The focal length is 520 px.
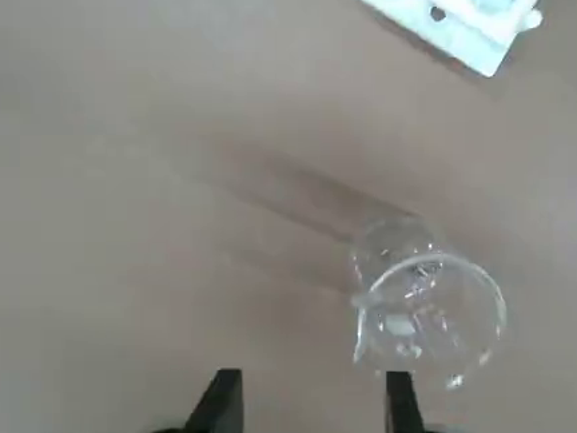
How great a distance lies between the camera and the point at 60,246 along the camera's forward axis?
1.159 ft

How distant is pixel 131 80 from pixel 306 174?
120 mm

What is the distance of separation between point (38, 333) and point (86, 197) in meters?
0.104

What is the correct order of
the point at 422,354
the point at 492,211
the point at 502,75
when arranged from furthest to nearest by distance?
1. the point at 422,354
2. the point at 492,211
3. the point at 502,75

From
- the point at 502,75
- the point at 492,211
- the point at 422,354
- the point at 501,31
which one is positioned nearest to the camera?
the point at 501,31

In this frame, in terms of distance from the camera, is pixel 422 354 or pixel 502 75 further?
pixel 422 354

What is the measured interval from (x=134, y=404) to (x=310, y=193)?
200 millimetres

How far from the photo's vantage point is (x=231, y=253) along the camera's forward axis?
352 millimetres

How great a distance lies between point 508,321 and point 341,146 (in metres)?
0.178

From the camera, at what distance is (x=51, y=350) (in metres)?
0.373

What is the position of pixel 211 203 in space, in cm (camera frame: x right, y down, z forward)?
(-4.9, -0.8, 34.4)

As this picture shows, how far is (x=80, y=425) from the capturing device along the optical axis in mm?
387

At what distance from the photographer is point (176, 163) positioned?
13.30 inches

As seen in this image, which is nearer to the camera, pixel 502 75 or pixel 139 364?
pixel 502 75

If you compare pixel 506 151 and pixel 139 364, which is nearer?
pixel 506 151

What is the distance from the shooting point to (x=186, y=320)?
14.38 inches

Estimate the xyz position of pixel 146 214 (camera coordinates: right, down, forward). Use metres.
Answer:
(-0.091, -0.001, 0.347)

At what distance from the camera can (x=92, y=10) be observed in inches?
12.44

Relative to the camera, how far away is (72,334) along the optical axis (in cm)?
36.9

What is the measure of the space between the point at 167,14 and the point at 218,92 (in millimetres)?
53

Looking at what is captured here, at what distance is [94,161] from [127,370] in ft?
0.487

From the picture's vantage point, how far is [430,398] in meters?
0.379

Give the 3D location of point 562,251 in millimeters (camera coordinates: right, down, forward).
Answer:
(194, 25, 348)
